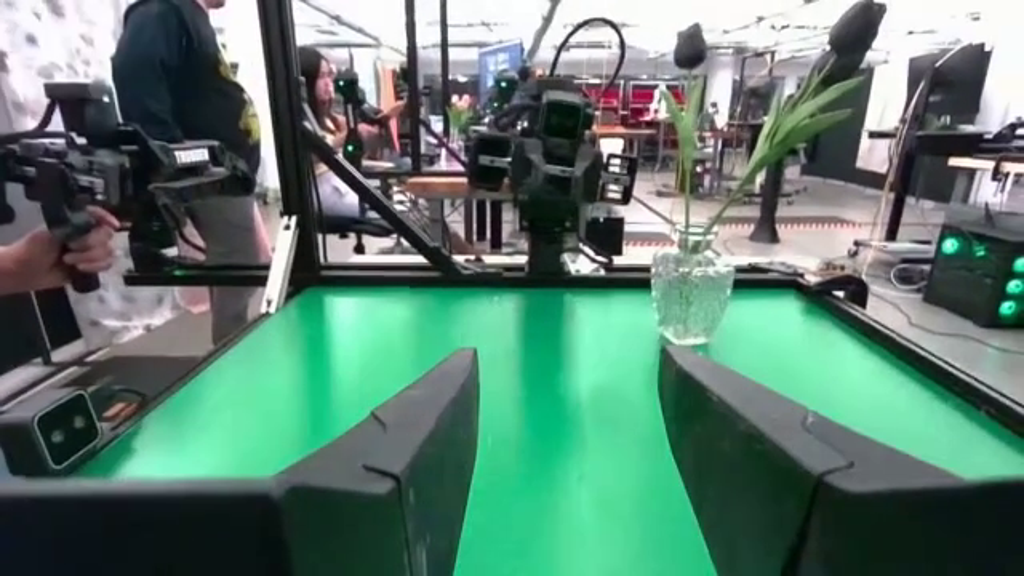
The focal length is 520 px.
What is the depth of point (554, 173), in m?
0.551
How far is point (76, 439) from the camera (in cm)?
39.8
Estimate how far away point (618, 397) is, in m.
0.492
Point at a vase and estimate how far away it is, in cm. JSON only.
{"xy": [692, 274], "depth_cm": 56.3}
